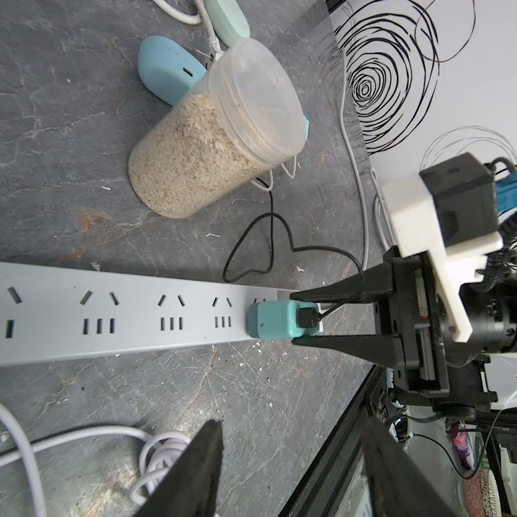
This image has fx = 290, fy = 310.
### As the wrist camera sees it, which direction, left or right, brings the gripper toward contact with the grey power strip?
left

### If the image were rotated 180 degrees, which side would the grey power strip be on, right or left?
right

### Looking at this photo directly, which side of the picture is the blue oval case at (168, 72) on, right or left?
left

